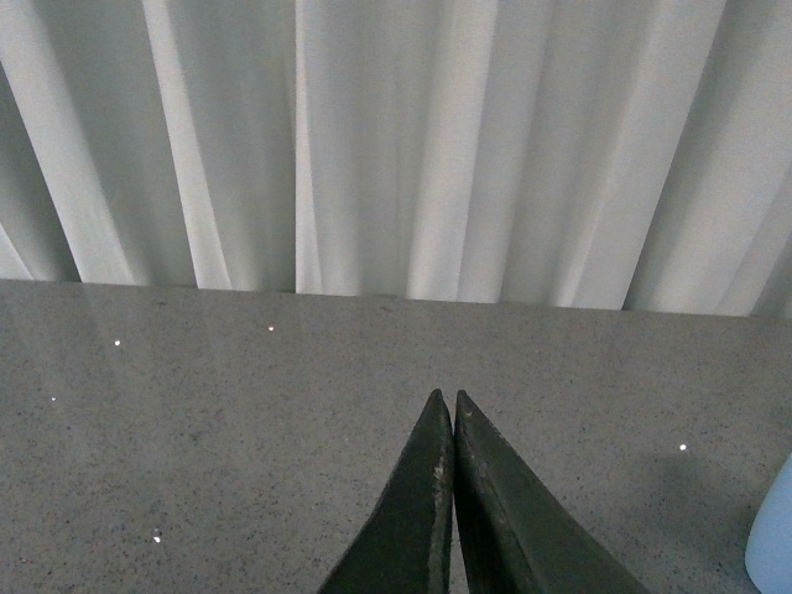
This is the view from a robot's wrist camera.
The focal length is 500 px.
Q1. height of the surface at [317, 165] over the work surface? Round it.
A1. about 18 cm

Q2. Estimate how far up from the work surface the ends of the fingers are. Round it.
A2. about 27 cm

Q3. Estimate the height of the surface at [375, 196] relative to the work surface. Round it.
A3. about 14 cm

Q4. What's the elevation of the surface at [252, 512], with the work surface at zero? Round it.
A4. about 0 cm

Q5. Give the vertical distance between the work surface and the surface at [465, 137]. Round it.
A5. about 22 cm

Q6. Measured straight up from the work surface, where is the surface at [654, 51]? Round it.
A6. about 31 cm

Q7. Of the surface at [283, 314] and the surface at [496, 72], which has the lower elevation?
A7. the surface at [283, 314]

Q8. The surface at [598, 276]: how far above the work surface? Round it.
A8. about 5 cm

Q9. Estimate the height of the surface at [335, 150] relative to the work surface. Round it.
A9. about 20 cm

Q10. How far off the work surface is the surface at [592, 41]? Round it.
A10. about 32 cm

